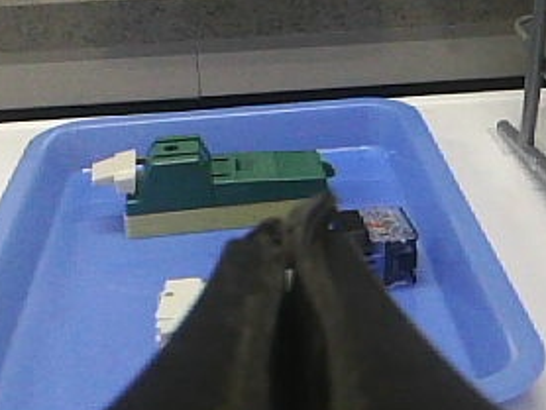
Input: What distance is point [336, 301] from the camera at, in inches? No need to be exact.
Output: About 4 inches.
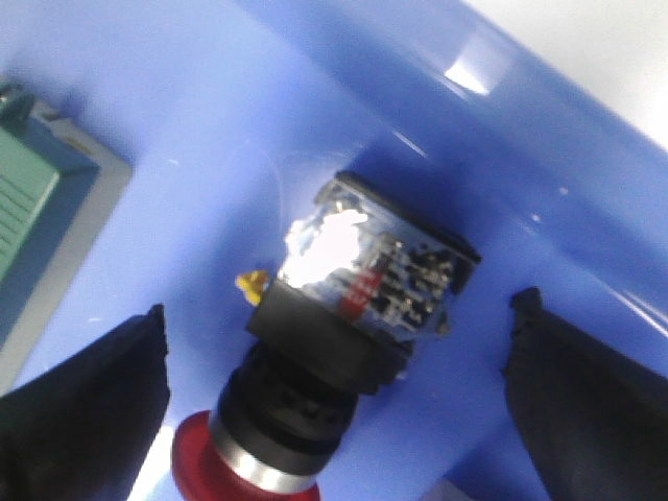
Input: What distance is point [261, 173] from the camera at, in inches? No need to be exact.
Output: About 5 inches.
